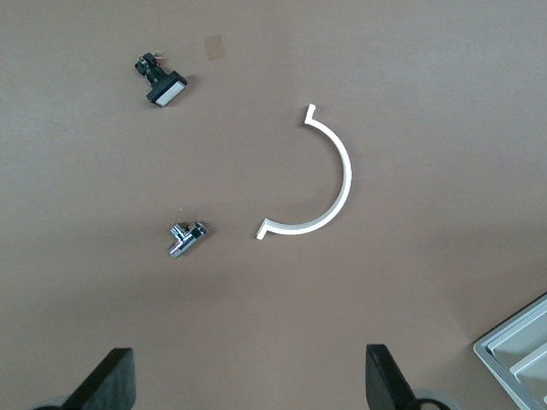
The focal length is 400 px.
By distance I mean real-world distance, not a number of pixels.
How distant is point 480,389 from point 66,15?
2.627ft

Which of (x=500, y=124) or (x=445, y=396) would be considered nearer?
(x=500, y=124)

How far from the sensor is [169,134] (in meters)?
0.546

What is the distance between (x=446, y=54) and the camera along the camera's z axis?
0.518 meters

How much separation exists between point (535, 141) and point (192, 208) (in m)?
0.483

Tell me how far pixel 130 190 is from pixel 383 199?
35.7 cm

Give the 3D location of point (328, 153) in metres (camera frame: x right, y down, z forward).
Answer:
(0.076, -0.070, 0.545)

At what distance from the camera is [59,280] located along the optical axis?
58.7cm

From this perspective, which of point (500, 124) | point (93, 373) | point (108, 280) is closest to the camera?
point (93, 373)

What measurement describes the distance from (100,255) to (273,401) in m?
0.346

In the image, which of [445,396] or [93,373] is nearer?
[93,373]

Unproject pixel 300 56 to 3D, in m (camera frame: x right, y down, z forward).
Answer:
(0.035, -0.196, 0.524)

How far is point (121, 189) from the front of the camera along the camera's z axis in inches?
22.07

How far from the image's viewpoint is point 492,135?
53.5 cm

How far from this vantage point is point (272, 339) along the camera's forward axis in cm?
59.6

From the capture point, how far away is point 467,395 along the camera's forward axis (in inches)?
23.82

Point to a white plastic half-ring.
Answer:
(347, 174)

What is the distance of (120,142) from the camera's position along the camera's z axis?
0.549m
